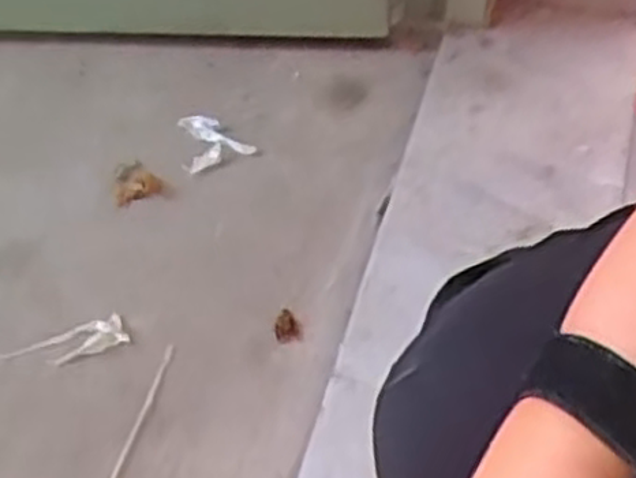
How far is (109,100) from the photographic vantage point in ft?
3.500

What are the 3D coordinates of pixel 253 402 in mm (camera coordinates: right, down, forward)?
(-54, 135, 786)

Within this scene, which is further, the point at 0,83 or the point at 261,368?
the point at 0,83

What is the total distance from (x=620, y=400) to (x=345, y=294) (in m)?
0.631

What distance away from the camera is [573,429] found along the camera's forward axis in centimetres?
24.6

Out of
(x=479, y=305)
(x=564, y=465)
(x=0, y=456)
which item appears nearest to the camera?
(x=564, y=465)

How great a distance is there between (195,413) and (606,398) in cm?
57.2

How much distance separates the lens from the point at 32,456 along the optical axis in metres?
0.763

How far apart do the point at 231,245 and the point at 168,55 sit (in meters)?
0.339

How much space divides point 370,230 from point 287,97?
20.9 cm

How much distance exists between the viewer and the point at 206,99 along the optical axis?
3.462ft

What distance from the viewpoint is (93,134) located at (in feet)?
3.509

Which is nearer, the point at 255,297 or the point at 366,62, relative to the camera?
the point at 255,297

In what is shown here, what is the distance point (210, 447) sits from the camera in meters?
0.762

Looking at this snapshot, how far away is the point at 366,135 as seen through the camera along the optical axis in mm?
1008

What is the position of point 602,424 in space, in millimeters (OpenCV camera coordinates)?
(72, 47, 243)

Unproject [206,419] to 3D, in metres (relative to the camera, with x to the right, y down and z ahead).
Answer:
(-0.091, 0.149, 0.777)

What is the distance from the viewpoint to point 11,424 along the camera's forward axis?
77.8 centimetres

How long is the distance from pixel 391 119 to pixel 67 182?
1.149ft

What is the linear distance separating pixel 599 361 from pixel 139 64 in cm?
92.6

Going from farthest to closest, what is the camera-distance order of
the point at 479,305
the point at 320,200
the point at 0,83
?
the point at 0,83 > the point at 320,200 > the point at 479,305

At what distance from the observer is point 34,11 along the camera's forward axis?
1063mm
